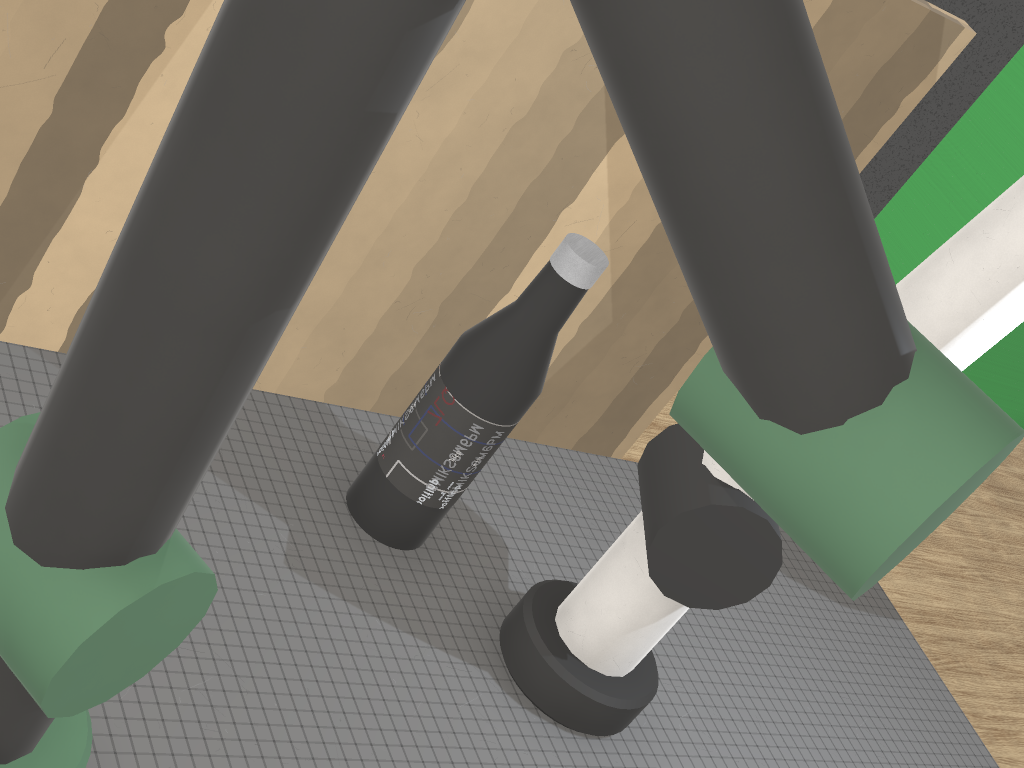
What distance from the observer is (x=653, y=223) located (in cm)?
145.7

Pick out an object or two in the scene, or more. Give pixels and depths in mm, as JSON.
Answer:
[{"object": "bottle", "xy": [470, 404], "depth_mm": 1000}]

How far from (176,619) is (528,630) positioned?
0.360m

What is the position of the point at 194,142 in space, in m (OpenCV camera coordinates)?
(-0.102, -0.077, 0.537)

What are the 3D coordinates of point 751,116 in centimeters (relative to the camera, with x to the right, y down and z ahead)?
(7.2, -8.1, 50.5)

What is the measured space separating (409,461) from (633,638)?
0.568 ft

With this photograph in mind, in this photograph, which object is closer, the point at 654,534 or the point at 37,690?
the point at 37,690

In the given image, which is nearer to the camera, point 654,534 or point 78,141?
point 654,534

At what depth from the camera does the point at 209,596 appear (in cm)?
70.5

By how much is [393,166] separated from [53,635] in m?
0.709

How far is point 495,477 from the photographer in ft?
3.902

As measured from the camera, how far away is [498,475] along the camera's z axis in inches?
46.99

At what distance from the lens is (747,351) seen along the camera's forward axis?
22.18 inches

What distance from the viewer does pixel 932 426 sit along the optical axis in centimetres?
56.8

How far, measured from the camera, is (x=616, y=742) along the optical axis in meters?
1.042

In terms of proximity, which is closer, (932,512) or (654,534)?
(932,512)

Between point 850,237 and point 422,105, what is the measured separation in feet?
2.506

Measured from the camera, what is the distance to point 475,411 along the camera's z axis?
3.284 feet
